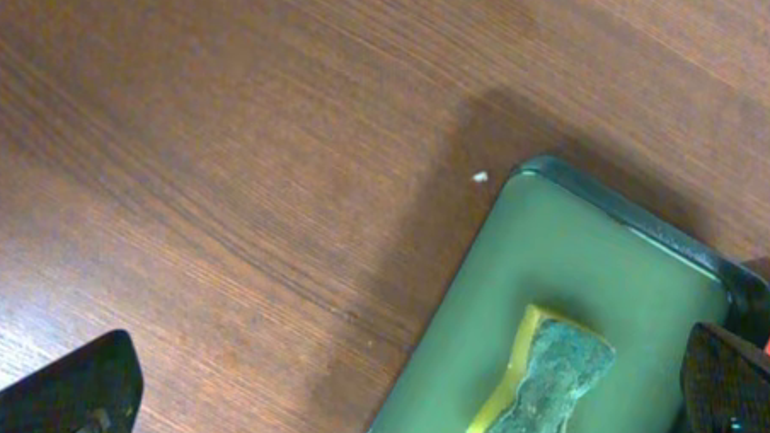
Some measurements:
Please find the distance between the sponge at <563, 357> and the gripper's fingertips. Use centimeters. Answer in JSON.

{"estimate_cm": 27.5}

